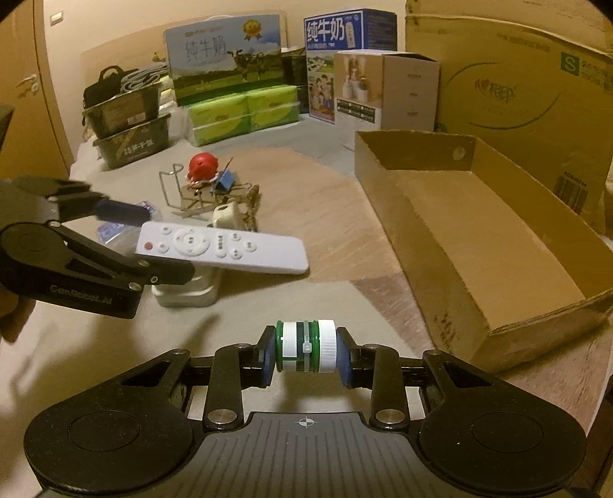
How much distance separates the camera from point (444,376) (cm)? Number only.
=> 7.1
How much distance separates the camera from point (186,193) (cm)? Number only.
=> 37.8
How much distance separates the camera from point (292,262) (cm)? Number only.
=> 24.7
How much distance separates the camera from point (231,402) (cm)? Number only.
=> 6.3
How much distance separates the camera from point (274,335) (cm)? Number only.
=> 12.4
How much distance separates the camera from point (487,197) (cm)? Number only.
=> 34.3
